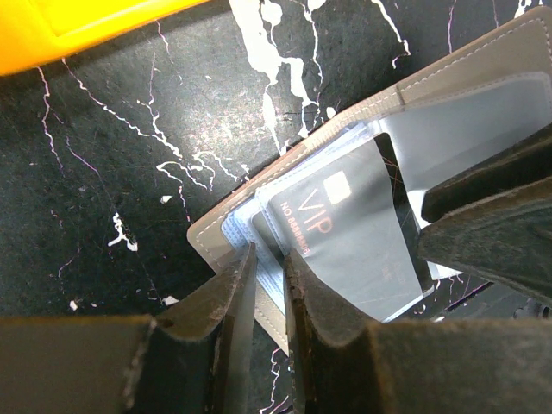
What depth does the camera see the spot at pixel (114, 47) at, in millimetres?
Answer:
~111 mm
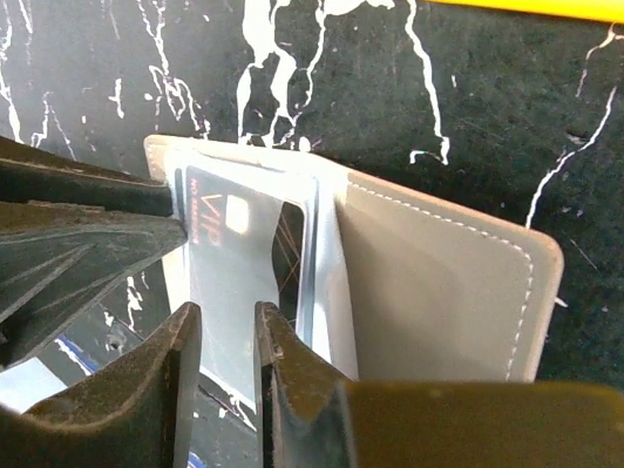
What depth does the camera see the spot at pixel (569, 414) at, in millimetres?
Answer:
~35 mm
